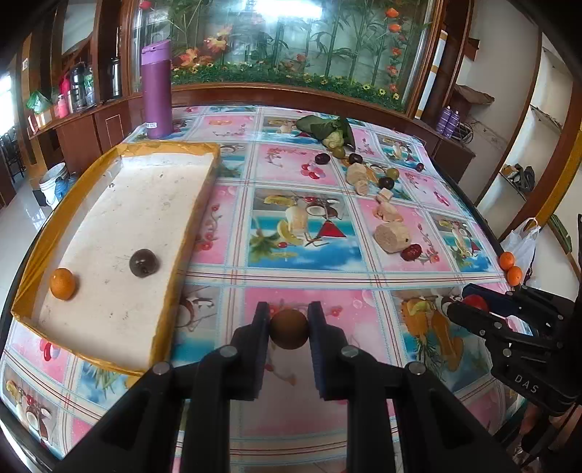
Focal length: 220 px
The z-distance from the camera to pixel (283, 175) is 317 mm.
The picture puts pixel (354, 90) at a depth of 1048 mm.
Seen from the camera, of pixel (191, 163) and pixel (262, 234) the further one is pixel (191, 163).
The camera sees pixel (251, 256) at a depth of 216 mm.
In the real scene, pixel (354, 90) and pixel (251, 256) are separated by 1350 mm, point to point.
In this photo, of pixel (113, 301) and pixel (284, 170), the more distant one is pixel (284, 170).
